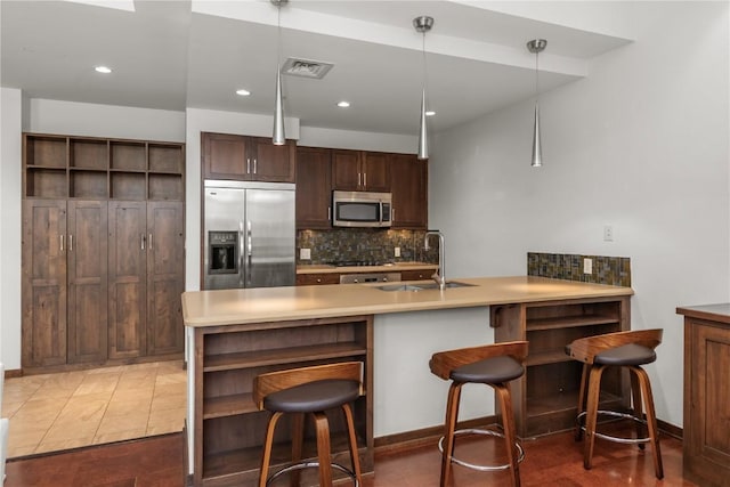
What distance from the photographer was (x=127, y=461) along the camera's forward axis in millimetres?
2568

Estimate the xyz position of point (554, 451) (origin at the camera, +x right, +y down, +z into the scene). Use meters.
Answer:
(1.12, 1.22, 2.68)

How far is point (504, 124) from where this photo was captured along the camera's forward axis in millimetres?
4387

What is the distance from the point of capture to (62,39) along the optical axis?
3.06 m

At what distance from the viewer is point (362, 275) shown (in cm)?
497

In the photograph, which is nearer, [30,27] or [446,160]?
[30,27]

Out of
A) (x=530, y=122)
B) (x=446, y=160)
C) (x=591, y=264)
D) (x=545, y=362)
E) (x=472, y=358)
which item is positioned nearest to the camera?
(x=472, y=358)

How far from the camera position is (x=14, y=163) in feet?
13.6

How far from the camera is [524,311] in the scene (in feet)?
9.05

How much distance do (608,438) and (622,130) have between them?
2.06 meters

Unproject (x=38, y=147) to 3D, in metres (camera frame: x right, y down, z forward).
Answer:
(-3.20, -0.94, 4.45)

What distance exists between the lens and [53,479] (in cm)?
236

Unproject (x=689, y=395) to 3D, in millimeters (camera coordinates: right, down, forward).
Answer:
(1658, 775, 2324)

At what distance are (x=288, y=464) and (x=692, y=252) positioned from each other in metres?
2.65

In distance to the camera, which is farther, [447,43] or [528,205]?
[528,205]

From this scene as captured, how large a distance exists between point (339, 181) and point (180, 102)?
184 cm

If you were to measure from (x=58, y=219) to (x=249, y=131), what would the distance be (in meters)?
1.97

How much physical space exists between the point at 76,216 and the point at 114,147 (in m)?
0.84

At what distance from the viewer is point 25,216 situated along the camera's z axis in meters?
4.19

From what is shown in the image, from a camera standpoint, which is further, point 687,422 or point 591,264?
point 591,264

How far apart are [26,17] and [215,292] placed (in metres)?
2.01

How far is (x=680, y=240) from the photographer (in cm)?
284

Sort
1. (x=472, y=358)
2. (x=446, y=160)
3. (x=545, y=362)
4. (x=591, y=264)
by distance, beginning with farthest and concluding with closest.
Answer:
(x=446, y=160) > (x=591, y=264) > (x=545, y=362) > (x=472, y=358)
